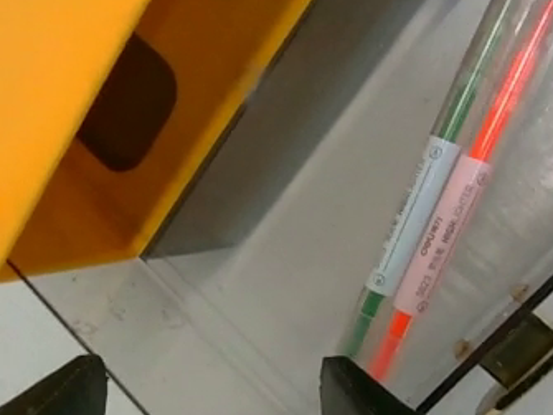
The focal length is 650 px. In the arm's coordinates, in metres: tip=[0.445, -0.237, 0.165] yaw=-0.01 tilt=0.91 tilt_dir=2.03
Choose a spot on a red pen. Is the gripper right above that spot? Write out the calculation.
Red pen: pixel (467, 190)
Where the gripper would land: (402, 301)
Gap right in the picture: about 0.044 m
Gap up in the picture: about 0.042 m
Picture right, in the arm's axes = (cos(yaw), sin(yaw)) = (cos(-0.01), sin(-0.01)) = (1.000, -0.010)
Picture up, in the arm's axes = (-sin(yaw), cos(yaw)) = (0.010, 1.000)
Move = gap right * picture right + gap up * picture up = 0.044 * (1.000, -0.010) + 0.042 * (0.010, 1.000) = (0.044, 0.042) m
New position = tip + move = (0.445, -0.237) + (0.044, 0.042) = (0.489, -0.195) m
Distance to move = sqrt(0.044^2 + 0.042^2) = 0.061 m
Lined up (within 0.02 m)? 0.061 >= 0.02, so no
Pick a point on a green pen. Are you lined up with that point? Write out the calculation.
Green pen: pixel (415, 215)
Where the gripper would land: (402, 301)
Gap right in the picture: about 0.030 m
Gap up in the picture: about 0.035 m
Picture right, in the arm's axes = (cos(yaw), sin(yaw)) = (cos(-0.01), sin(-0.01)) = (1.000, -0.010)
Picture up, in the arm's axes = (-sin(yaw), cos(yaw)) = (0.010, 1.000)
Move = gap right * picture right + gap up * picture up = 0.030 * (1.000, -0.010) + 0.035 * (0.010, 1.000) = (0.030, 0.035) m
New position = tip + move = (0.445, -0.237) + (0.030, 0.035) = (0.475, -0.202) m
Distance to move = sqrt(0.030^2 + 0.035^2) = 0.046 m
Lined up (within 0.02 m)? 0.046 >= 0.02, so no
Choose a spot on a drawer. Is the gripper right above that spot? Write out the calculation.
Drawer: pixel (314, 225)
Where the gripper would land: (402, 301)
Gap right in the picture: about -0.041 m
Gap up in the picture: about 0.034 m
Picture right, in the arm's axes = (cos(yaw), sin(yaw)) = (cos(-0.01), sin(-0.01)) = (1.000, -0.010)
Picture up, in the arm's axes = (-sin(yaw), cos(yaw)) = (0.010, 1.000)
Move = gap right * picture right + gap up * picture up = -0.041 * (1.000, -0.010) + 0.034 * (0.010, 1.000) = (-0.041, 0.034) m
New position = tip + move = (0.445, -0.237) + (-0.041, 0.034) = (0.404, -0.203) m
Distance to move = sqrt((-0.041)^2 + 0.034^2) = 0.053 m
Lined up (within 0.02 m)? 0.053 >= 0.02, so no
